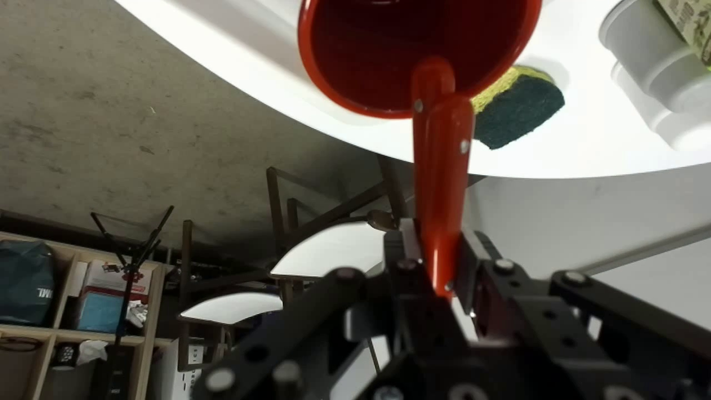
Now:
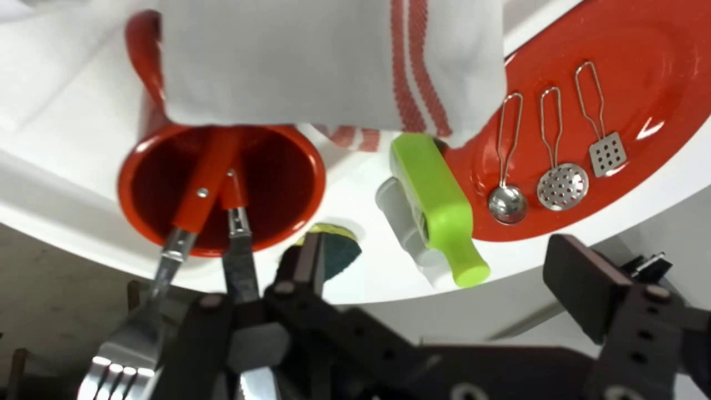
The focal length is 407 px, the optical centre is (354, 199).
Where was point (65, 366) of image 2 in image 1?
[220, 237]
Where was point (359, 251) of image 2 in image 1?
[561, 103]
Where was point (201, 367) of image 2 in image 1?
on the gripper
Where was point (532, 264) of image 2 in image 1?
out of view
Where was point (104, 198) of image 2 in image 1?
[284, 24]
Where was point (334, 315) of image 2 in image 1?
on the gripper
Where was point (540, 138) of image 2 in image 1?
out of view
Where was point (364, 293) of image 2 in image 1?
[541, 167]
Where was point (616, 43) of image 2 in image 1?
out of view
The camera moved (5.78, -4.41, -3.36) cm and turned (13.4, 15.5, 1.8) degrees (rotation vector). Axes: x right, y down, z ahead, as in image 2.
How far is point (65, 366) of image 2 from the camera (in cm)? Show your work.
Match in image 1: (220, 237)
Lens distortion: small
Without the rotation = (220, 237) rotated by (-13.4, -15.5, -1.8) degrees = (72, 358)
Shift in y = 358 − 366 = -8 px, too small to triangulate
Depth ≈ 177.0 cm
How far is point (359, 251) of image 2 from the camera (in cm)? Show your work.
Match in image 1: (561, 103)
Lens distortion: small
Without the rotation = (561, 103) rotated by (-13.4, -15.5, -1.8) degrees = (431, 200)
Shift in x = 431 − 359 = 72 px
Pixels from centre = 431 − 354 = 77 px
Depth = (focal length × move right − pixels from centre × move ahead) ÷ shift = (407 × 5.78 − 77 × (-3.36)) ÷ 72 = (2352.46 − (-258.72)) ÷ 72 = 2611.18 ÷ 72 = 36.3 cm
